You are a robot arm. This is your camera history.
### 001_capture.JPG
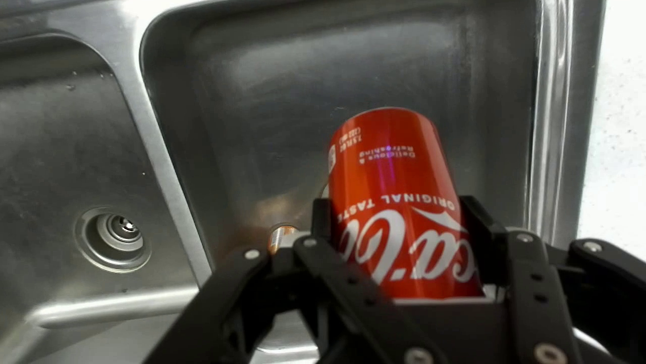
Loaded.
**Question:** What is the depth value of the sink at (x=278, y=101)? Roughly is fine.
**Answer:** 46 cm, roughly.

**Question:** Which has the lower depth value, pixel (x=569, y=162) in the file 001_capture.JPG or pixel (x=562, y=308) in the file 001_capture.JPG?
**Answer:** Pixel (x=562, y=308) in the file 001_capture.JPG is the nearer one.

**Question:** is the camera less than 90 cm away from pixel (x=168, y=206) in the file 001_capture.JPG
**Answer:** Yep.

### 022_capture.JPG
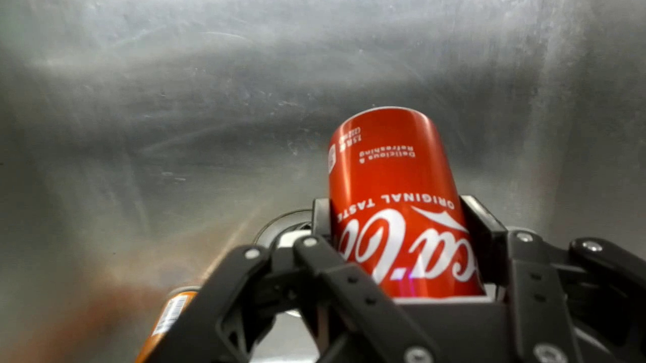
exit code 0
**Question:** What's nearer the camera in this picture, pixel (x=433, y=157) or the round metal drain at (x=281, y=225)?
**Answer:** It looks like pixel (x=433, y=157) is nearer.

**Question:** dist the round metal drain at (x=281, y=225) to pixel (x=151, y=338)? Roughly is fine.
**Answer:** The distance is about 13 cm.

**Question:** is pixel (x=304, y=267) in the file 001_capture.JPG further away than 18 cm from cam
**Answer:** Nope.

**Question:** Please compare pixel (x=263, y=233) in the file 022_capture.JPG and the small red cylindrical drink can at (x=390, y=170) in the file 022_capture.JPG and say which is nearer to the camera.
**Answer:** the small red cylindrical drink can at (x=390, y=170) in the file 022_capture.JPG

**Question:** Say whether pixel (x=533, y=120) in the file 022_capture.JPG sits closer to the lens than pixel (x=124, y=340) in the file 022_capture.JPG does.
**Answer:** Yep.

